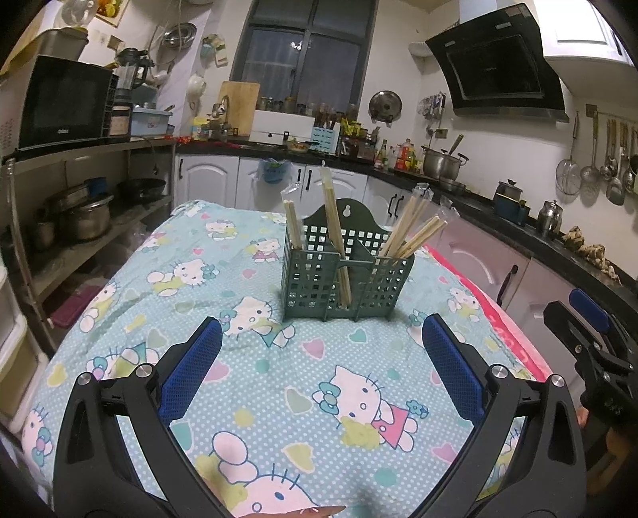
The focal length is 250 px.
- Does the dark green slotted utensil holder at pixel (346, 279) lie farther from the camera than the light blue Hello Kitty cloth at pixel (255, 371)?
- yes
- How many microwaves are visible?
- One
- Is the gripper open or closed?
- It is open
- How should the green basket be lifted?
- Keep it upright and level
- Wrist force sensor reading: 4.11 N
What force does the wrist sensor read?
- 4.11 N
